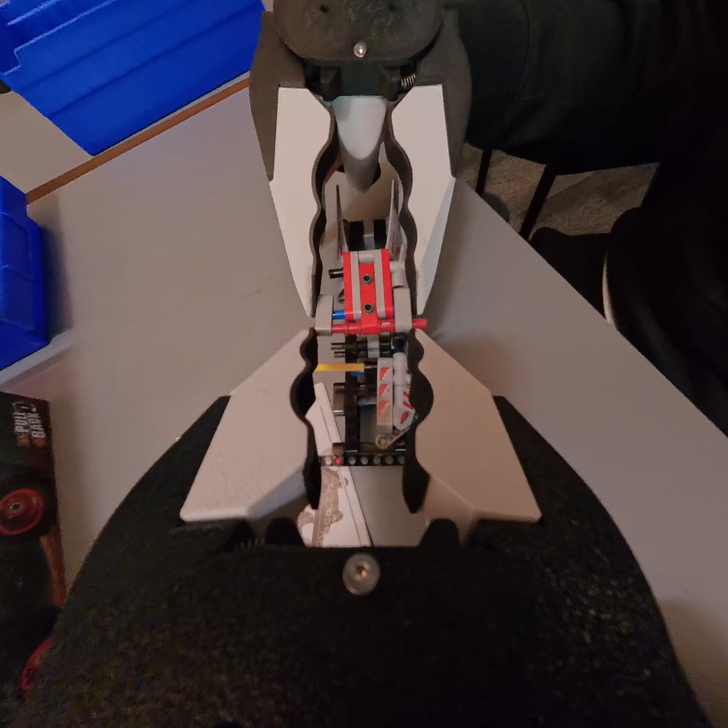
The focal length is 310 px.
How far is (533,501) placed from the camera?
65mm

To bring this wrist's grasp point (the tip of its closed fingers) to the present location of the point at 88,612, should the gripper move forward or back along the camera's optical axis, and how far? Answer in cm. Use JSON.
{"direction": "back", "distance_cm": 10.4}

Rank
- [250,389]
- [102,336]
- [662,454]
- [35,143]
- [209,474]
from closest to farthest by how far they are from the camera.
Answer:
[209,474] → [250,389] → [662,454] → [102,336] → [35,143]

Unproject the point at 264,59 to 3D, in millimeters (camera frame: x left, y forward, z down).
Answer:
(45, 137, -137)

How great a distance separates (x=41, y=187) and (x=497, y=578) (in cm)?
62.1

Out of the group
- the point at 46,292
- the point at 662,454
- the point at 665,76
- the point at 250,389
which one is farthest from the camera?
the point at 46,292

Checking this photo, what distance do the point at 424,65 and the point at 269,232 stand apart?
20.6 centimetres

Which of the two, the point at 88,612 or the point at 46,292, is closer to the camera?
the point at 88,612

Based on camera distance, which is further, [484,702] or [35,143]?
[35,143]

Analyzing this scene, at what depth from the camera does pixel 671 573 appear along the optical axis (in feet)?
0.545

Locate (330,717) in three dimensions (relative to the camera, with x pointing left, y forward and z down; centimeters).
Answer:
(0.4, 3.7, 4.3)

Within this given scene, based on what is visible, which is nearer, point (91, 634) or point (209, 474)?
point (91, 634)

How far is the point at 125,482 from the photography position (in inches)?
9.42

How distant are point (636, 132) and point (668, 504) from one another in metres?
0.287

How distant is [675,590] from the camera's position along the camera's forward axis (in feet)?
0.537

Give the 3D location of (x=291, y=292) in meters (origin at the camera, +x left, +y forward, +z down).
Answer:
(0.065, 0.274, -0.064)

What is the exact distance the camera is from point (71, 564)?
224mm

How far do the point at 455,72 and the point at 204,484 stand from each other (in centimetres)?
18.9

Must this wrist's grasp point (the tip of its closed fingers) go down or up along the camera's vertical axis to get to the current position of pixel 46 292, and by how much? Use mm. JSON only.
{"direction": "up", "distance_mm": 62}

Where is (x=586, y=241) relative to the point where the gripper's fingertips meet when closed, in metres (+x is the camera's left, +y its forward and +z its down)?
(-0.243, 0.180, -0.119)

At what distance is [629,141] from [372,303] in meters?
0.293

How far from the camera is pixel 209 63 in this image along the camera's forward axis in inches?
15.16

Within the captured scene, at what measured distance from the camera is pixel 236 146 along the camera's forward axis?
359 mm

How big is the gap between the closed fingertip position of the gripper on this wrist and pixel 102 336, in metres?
0.289

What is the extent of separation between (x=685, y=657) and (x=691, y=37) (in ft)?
1.244

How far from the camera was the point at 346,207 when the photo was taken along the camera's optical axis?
0.299 m

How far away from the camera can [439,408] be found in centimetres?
8.9
